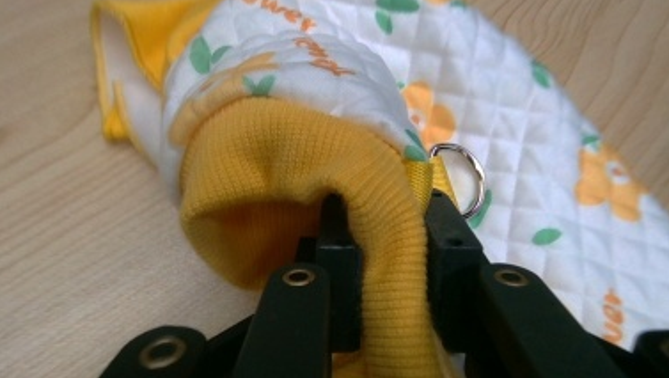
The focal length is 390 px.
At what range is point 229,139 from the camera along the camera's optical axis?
0.254ft

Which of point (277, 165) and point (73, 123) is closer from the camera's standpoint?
point (277, 165)

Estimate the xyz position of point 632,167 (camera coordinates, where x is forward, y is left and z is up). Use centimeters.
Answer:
(15.7, -12.5, 0.9)

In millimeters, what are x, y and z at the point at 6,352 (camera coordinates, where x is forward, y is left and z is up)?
(106, 89, -44)

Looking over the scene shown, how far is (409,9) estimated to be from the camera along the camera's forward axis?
0.420ft

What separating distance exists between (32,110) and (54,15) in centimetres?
4.7

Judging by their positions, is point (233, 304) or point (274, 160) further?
point (233, 304)

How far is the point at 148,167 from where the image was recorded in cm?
13.4

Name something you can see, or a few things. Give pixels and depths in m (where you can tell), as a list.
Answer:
- yellow ribbed cuff (279, 169): 0.077 m
- metal ring (458, 173)

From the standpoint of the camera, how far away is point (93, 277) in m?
0.12

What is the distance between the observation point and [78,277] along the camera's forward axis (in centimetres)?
11.6

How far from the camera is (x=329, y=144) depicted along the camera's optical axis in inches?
2.98

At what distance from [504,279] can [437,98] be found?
0.265 ft

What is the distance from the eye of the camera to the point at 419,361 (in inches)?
2.66

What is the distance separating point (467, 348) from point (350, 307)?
0.02 m

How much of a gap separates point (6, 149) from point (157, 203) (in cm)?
5.4

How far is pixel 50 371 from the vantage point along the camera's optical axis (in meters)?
0.10
